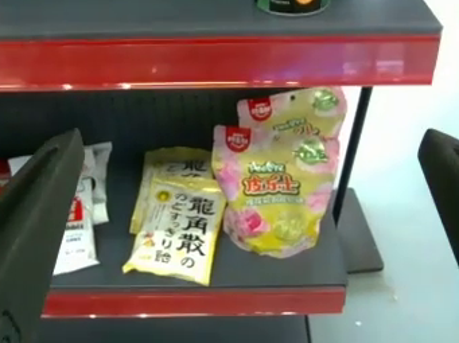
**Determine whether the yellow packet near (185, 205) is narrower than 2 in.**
No

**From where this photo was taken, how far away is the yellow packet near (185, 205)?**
741 mm

